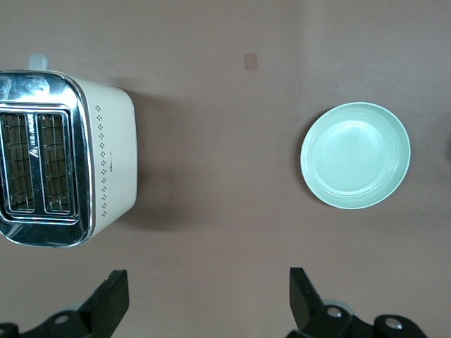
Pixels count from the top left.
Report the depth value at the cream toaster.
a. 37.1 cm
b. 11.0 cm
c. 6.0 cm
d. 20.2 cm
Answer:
a.
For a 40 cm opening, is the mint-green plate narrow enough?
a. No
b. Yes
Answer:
b.
